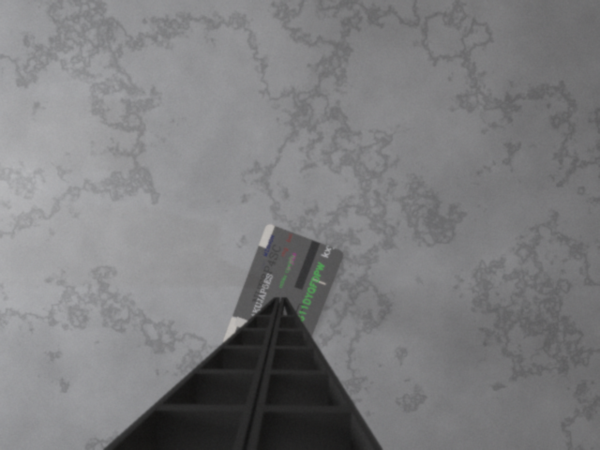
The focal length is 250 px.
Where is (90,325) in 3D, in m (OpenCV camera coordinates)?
(-0.137, 0.066, 0.165)

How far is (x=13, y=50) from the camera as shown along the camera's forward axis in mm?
154

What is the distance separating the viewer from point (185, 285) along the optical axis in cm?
16.5

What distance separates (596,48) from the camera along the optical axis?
0.160 m

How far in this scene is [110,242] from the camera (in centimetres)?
16.2

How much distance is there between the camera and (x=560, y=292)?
6.70 inches

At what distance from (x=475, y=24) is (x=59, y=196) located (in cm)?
28.3

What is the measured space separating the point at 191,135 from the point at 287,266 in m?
0.103

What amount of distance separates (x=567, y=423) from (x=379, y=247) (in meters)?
0.183

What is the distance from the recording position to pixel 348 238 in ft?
0.541

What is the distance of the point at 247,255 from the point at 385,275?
0.092m

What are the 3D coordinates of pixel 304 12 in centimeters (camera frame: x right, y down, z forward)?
(0.3, -13.1, 15.6)

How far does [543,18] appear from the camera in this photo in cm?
15.9

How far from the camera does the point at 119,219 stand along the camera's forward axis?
16.1 centimetres

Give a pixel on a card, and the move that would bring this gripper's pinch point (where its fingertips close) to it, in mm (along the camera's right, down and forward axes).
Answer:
(288, 276), offset (4, -11, 19)

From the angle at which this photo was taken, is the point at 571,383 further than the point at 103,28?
Yes
